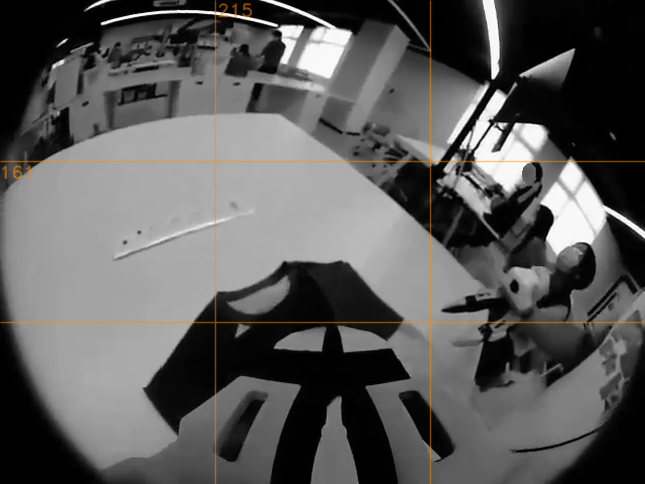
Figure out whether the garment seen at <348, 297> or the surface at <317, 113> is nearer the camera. the garment seen at <348, 297>
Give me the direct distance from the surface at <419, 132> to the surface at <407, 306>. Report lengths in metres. 4.31 metres
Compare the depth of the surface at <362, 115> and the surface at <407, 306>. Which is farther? the surface at <362, 115>
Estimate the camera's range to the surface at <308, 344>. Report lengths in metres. 0.09 metres
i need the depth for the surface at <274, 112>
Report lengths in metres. 2.66 metres
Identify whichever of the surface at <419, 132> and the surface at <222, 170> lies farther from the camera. the surface at <419, 132>
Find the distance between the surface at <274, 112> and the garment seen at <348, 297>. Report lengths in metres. 3.13 metres
